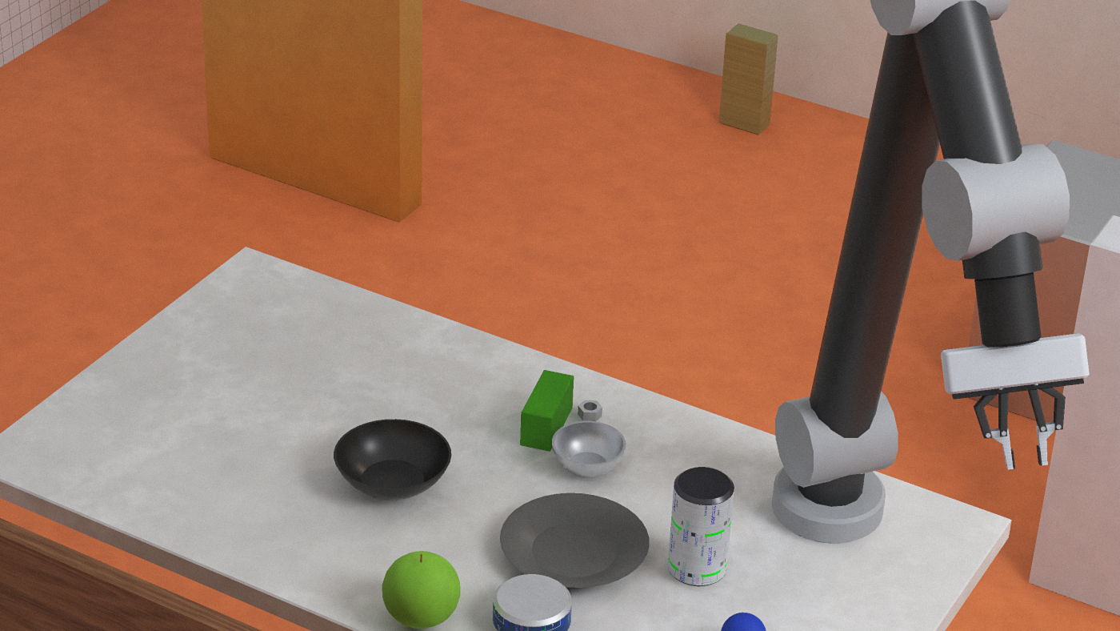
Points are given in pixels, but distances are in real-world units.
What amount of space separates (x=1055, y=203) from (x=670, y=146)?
2925 millimetres

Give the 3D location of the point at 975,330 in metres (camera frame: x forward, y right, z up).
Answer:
(4.445, 0.746, -0.027)

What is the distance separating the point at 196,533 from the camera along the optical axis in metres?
2.788

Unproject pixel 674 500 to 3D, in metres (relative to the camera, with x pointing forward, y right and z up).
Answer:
(2.703, 0.124, -0.201)

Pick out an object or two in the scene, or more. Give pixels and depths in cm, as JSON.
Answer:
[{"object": "bowl", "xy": [392, 458], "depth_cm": 290.7}, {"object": "nut", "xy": [590, 410], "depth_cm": 298.7}]

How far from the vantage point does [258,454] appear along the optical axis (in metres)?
2.914

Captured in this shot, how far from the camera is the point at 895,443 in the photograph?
277.8 cm

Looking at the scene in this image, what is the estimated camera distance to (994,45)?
2372 mm

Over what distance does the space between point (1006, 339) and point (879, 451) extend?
42.9cm

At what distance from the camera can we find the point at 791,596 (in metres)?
2.734

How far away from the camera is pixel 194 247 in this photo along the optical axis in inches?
191.41

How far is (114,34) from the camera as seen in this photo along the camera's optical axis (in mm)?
5594

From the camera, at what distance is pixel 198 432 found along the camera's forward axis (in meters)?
2.945

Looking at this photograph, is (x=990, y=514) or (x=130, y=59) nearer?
(x=990, y=514)

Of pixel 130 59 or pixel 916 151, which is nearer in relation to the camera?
pixel 916 151

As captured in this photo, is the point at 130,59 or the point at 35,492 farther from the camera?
the point at 130,59

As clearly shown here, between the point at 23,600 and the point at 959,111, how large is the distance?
1.010 m

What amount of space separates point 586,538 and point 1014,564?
5.025 feet
